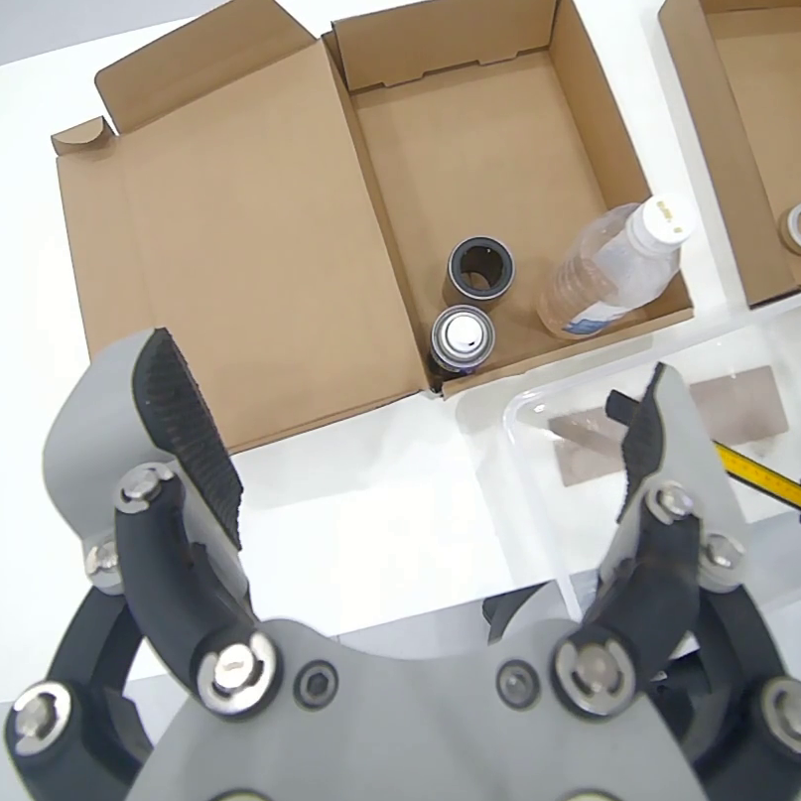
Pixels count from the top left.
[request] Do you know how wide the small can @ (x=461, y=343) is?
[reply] 4.3 cm
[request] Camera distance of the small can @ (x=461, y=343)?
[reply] 32.1 cm
